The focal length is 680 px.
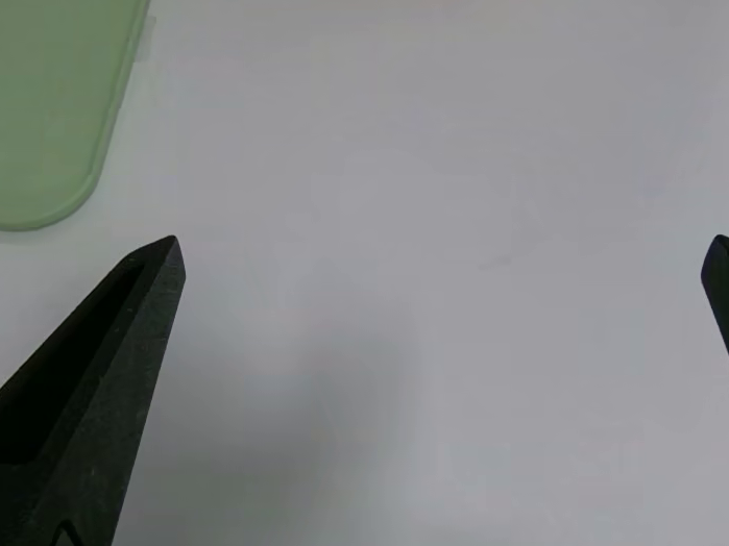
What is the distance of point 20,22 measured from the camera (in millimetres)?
349

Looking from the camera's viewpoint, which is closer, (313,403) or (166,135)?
(313,403)

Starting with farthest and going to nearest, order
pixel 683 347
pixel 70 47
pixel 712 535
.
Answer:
pixel 70 47
pixel 683 347
pixel 712 535

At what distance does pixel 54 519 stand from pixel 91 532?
0.010 m

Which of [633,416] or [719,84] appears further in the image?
[719,84]

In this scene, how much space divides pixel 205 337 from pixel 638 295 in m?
0.210

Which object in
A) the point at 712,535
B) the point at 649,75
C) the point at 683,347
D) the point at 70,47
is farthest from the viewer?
the point at 649,75

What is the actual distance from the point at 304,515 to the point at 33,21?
0.280 m

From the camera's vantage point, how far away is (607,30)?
0.407 meters

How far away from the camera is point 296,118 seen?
35.1 centimetres

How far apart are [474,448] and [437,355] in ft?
0.145

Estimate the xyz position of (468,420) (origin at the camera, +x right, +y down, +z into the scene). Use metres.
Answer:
(0.046, 0.065, 0.297)

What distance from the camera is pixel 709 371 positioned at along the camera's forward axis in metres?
0.322

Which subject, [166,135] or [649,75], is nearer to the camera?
[166,135]

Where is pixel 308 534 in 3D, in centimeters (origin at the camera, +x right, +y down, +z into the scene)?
(-2.2, 10.5, 27.0)

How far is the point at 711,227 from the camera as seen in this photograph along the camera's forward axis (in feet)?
1.171

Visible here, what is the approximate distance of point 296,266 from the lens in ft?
1.038

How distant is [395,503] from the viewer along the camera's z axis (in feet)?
0.914

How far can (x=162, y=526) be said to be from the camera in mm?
264

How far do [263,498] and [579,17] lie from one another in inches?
12.97

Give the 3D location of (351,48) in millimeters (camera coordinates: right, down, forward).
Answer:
(-7, -123, 375)

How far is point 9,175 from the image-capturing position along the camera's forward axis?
1.032ft

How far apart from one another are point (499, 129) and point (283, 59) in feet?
0.399
